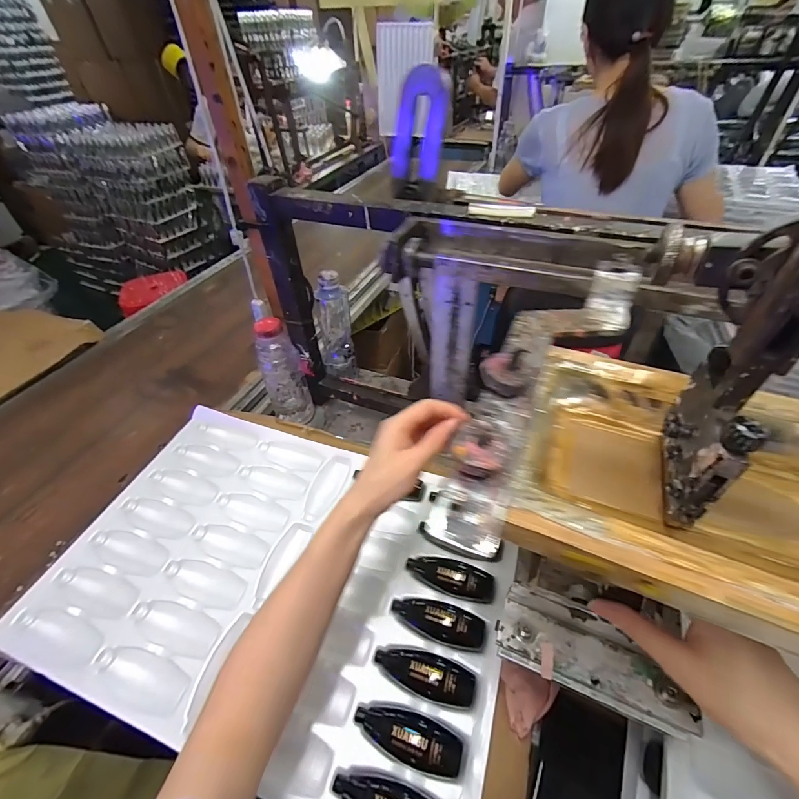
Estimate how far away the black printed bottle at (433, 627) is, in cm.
43.4
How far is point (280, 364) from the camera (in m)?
0.591
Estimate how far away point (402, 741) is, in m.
0.339
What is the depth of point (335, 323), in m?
0.625
